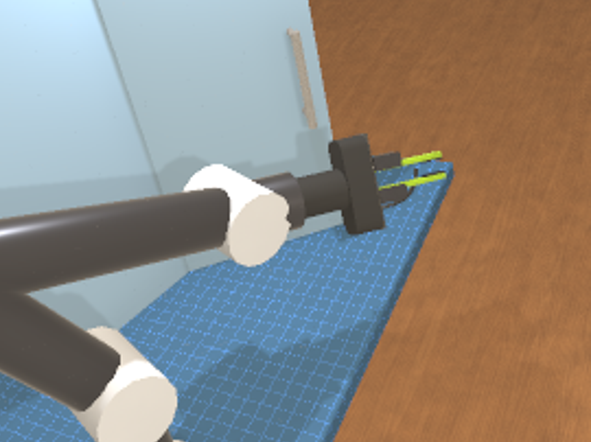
Tell me how far into the scene the surface at 174,182 sits, measured from the camera. Report lengths in millimeters.
Answer: The estimated depth of the surface at 174,182 from the camera is 1014 millimetres.
From the camera, how far is the surface at 193,276, in millimeters?
Answer: The surface at 193,276 appears at a camera distance of 1101 millimetres.
Estimate depth: the surface at 338,121. Report lengths in millimeters.
Answer: The surface at 338,121 has a depth from the camera of 2691 millimetres.
How distant is the surface at 373,138 from the surface at 193,276, in millimeters?
Answer: A straight line from the surface at 193,276 to the surface at 373,138 would be 1559 millimetres long.
Is the distance from the camera to the surface at 82,176 smaller than the distance from the camera to the surface at 373,138?
Answer: Yes
